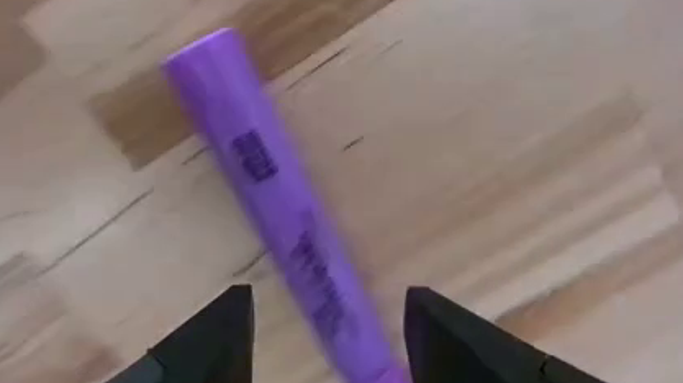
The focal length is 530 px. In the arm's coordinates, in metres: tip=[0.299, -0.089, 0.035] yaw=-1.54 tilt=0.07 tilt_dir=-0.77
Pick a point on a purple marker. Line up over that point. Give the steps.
Purple marker: pixel (289, 238)
Where the gripper would land: (326, 278)
Offset right in the image ≈ -0.010 m
Offset up in the image ≈ 0.010 m
Image right, in the arm's axes = (cos(yaw), sin(yaw)) = (cos(-1.54), sin(-1.54)) = (0.031, -1.000)
Image up, in the arm's axes = (-sin(yaw), cos(yaw)) = (1.000, 0.031)
Move = offset right × image right + offset up × image up = -0.010 × (0.031, -1.000) + 0.010 × (1.000, 0.031) = (0.010, 0.010) m
Target = tip + move = (0.299, -0.089) + (0.010, 0.010) = (0.309, -0.079) m
Length of the move = √(0.010² + 0.010²) = 0.014 m
Lined up already (within 0.02 m)? 0.014 < 0.02, so yes
